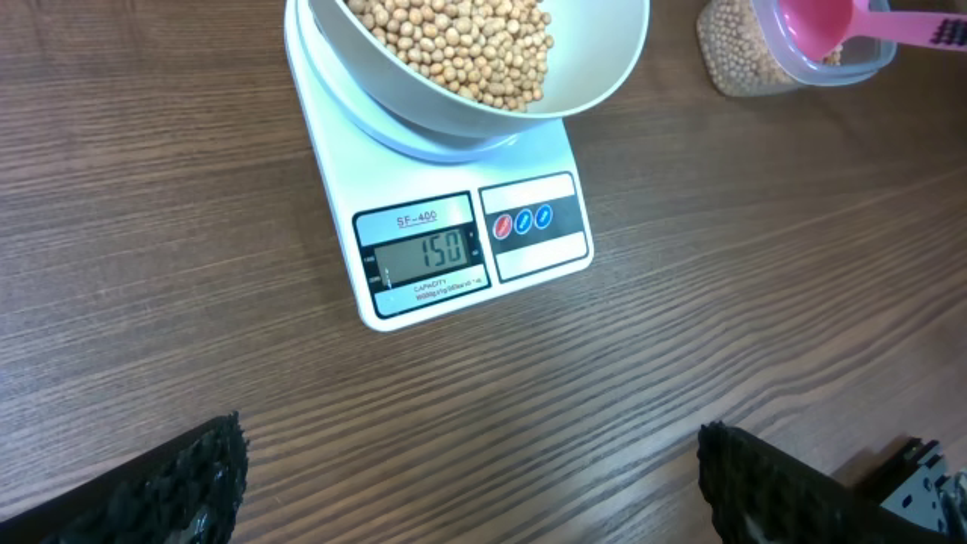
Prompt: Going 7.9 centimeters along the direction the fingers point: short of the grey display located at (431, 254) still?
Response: yes

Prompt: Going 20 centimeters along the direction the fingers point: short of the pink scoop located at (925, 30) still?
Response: yes

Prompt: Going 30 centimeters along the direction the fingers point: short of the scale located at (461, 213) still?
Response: no

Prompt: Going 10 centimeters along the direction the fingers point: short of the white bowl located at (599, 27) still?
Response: yes

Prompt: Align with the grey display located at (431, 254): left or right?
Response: Going by the photo, left.

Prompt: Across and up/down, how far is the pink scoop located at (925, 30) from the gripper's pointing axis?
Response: To center the pink scoop located at (925, 30) on the tool axis, the gripper moves 30 centimeters right and 7 centimeters up.

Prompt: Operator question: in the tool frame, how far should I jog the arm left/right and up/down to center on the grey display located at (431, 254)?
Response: Move the gripper 3 centimeters left and 3 centimeters down.

